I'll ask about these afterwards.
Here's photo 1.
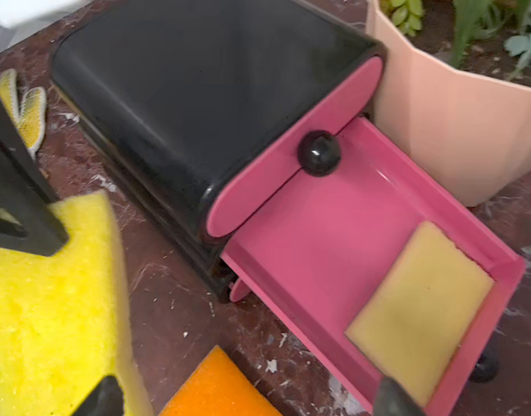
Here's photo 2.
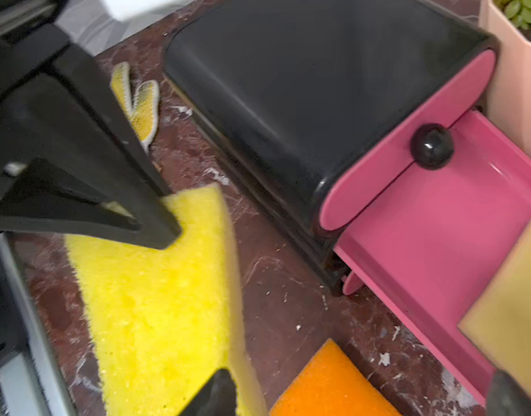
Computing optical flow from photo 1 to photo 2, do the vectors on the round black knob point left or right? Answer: right
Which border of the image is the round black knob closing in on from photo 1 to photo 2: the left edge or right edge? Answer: right edge
